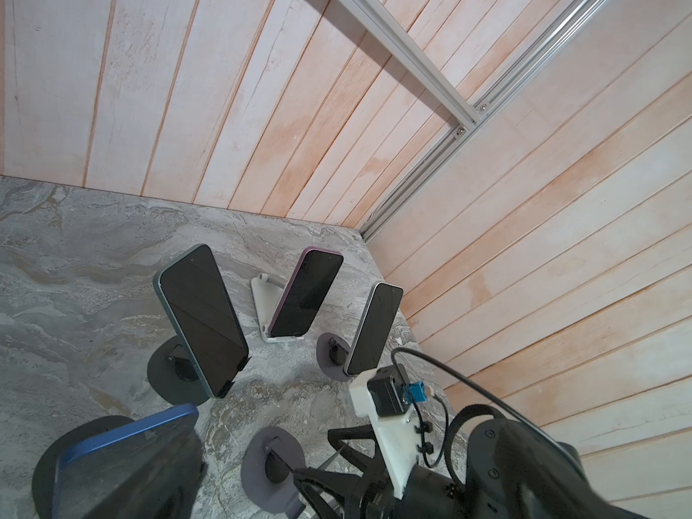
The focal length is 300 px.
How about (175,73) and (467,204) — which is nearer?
(175,73)

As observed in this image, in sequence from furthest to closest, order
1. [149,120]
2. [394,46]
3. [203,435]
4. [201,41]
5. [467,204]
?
[467,204], [394,46], [149,120], [201,41], [203,435]

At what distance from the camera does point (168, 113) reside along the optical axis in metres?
0.414

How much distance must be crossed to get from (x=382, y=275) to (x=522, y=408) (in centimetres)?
44.6

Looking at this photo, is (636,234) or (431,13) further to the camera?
(636,234)

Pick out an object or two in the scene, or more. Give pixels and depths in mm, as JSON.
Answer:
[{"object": "white stand", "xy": [261, 300], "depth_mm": 482}, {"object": "purple-edged phone", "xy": [306, 292], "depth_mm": 436}, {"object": "dark-edged phone", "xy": [201, 318], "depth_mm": 300}, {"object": "white-edged phone", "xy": [373, 327], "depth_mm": 469}]

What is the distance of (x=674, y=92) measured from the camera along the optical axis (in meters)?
0.506

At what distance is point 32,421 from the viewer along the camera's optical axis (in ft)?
0.857

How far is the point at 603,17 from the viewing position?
56.4 cm

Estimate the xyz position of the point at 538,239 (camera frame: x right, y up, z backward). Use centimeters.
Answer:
(40.4, 3.8, -62.8)

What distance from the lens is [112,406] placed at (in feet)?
0.986

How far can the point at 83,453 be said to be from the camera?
0.154 meters

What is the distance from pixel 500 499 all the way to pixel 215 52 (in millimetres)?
503

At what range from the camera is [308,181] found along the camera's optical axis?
0.639 metres

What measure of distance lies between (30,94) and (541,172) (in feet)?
2.632

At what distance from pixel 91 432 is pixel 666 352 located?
0.819 metres

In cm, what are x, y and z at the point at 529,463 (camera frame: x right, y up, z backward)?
(4.7, -4.9, -7.5)

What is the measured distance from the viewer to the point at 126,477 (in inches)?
7.38
